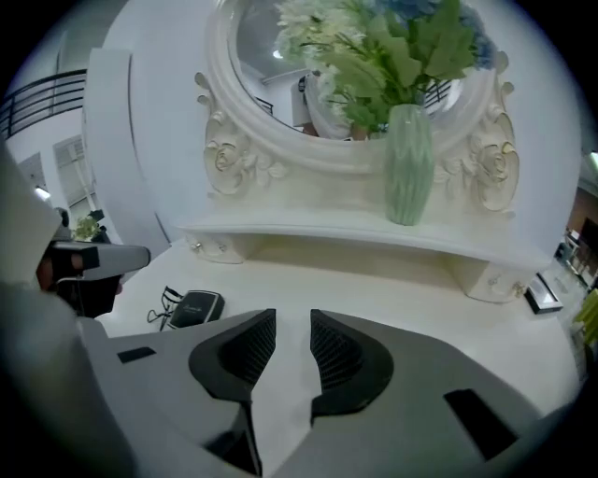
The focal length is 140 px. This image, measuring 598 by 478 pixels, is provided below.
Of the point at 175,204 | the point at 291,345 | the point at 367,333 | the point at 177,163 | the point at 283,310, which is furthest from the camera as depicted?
the point at 175,204

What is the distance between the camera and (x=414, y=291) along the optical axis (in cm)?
16.0

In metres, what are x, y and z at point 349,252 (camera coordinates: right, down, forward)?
(0.099, 0.020, 0.253)

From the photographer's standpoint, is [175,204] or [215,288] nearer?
[215,288]

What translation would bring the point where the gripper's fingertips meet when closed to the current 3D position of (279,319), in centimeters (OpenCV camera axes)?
(-1.4, 4.2, 5.2)

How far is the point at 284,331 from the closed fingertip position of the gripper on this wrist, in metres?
0.063

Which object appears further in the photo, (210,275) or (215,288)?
(210,275)

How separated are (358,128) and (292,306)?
36.3 cm

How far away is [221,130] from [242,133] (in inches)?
2.29

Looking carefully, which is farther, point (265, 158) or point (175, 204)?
point (175, 204)

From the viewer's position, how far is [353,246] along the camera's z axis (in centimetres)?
26.4

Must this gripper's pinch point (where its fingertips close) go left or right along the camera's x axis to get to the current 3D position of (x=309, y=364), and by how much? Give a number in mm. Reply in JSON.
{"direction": "right", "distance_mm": 20}

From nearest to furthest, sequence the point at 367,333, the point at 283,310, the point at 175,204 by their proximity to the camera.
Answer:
1. the point at 367,333
2. the point at 283,310
3. the point at 175,204

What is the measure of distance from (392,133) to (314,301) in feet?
0.697

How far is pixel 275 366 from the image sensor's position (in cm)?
11.2

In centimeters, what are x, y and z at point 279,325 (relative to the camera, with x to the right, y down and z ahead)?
(-2.0, 9.9, 15.2)

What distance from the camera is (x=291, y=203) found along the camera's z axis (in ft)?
0.841

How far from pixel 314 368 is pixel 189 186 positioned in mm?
582

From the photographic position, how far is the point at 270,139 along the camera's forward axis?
0.207 metres

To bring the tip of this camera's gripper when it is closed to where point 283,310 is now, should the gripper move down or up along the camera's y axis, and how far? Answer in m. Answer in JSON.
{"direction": "down", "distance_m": 0.035}

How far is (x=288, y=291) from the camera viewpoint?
0.194 metres

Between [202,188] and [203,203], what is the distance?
0.054m

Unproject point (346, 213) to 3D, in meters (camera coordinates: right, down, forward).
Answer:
(0.068, -0.039, 0.185)

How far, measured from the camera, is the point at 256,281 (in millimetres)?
216

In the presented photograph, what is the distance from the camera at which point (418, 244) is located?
0.120 metres

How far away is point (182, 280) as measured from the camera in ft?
0.743

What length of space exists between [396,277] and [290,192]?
0.775 feet
